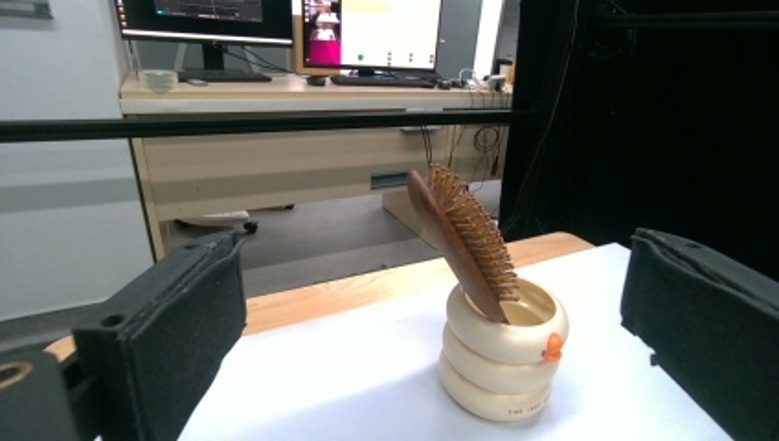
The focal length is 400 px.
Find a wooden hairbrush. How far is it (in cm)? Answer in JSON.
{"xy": [452, 215], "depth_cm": 26.4}
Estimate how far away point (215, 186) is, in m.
1.36
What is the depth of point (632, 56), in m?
1.37
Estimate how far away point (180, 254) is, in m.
0.08
